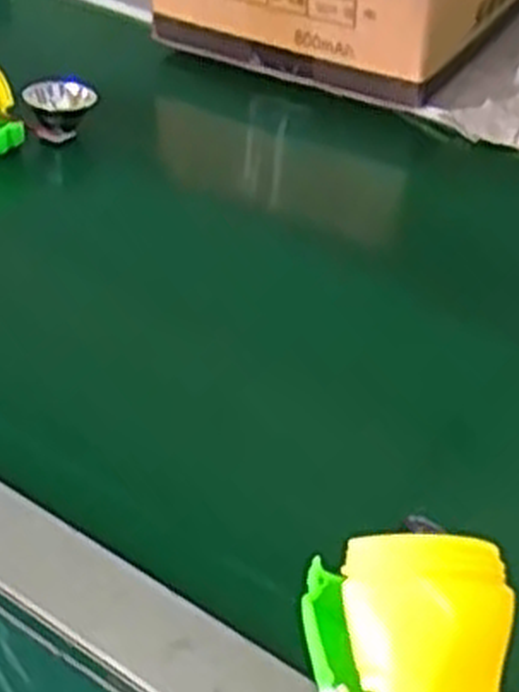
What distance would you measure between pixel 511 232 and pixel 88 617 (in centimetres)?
39.7

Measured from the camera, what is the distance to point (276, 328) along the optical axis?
666mm

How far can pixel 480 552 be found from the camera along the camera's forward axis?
27.1 centimetres

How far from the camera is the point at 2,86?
0.667m

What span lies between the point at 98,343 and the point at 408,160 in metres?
0.249

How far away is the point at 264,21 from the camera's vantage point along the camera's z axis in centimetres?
71.6

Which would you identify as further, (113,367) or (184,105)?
(184,105)

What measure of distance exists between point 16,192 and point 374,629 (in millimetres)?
493

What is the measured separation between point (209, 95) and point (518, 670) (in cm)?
45.0

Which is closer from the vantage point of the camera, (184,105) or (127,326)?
(127,326)

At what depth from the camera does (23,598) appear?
398 millimetres

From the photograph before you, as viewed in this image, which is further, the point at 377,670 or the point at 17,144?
the point at 17,144

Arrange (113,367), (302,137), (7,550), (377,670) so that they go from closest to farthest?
(377,670), (7,550), (113,367), (302,137)

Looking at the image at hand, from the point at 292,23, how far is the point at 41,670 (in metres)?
0.475

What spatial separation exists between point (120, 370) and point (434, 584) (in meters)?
0.384

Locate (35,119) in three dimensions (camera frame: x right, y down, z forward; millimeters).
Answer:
(-140, -141, 671)

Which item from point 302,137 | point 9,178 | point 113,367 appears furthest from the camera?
point 302,137

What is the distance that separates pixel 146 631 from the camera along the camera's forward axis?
38.9 centimetres

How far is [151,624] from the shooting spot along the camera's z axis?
39.1cm

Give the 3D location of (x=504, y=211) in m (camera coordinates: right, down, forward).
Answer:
(0.152, -0.083, 0.681)

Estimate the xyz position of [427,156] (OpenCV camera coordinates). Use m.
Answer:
(0.111, -0.125, 0.723)

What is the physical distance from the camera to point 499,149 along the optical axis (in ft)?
2.263

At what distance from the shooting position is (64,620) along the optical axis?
392 mm
